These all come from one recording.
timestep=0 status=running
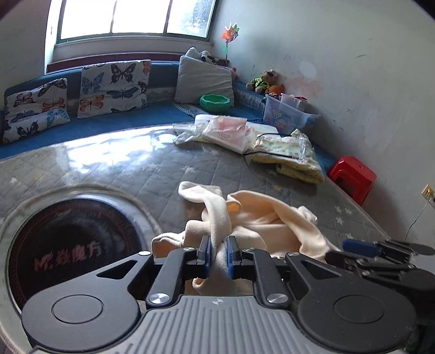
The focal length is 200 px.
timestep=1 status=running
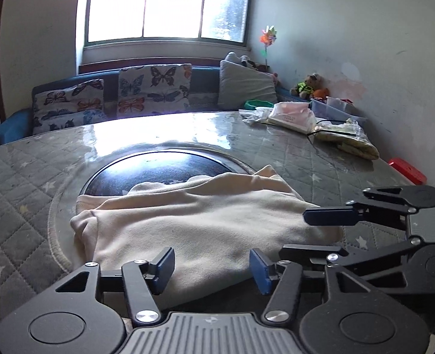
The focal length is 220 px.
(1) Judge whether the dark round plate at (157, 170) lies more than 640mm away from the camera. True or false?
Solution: false
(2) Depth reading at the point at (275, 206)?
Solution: Roughly 246mm from the viewpoint.
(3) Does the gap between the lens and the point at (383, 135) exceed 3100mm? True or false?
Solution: false
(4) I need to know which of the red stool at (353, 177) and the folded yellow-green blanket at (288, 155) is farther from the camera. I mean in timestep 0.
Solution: The red stool is farther.
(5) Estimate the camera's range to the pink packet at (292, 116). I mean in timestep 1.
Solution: It's roughly 573mm from the lens.
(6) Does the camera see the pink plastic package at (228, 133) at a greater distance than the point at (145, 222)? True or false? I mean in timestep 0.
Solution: true
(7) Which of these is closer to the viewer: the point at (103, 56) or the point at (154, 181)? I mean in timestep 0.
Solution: The point at (154, 181), it seems.
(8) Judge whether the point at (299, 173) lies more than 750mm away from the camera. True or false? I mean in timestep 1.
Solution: false
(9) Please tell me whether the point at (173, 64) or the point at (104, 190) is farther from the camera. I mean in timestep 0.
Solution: The point at (173, 64), by depth.
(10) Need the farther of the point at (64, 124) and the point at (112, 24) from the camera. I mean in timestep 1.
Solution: The point at (112, 24) is more distant.
